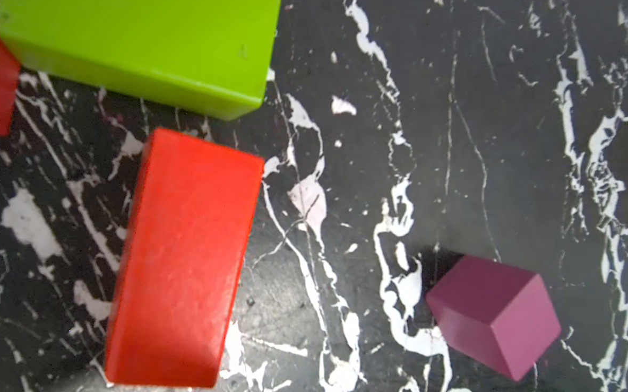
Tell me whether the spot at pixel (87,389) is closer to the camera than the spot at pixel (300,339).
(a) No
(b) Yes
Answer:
b
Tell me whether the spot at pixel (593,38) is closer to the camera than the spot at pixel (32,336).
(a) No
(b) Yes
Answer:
a
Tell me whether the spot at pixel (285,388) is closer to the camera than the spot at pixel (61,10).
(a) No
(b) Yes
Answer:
a
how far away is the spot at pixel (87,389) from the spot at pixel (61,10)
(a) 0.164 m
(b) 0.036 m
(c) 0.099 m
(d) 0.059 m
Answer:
c
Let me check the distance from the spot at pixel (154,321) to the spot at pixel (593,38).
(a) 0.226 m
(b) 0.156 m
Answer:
a
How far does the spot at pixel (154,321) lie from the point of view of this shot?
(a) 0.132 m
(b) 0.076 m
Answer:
b
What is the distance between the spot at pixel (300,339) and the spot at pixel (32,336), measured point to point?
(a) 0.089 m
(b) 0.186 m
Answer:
a
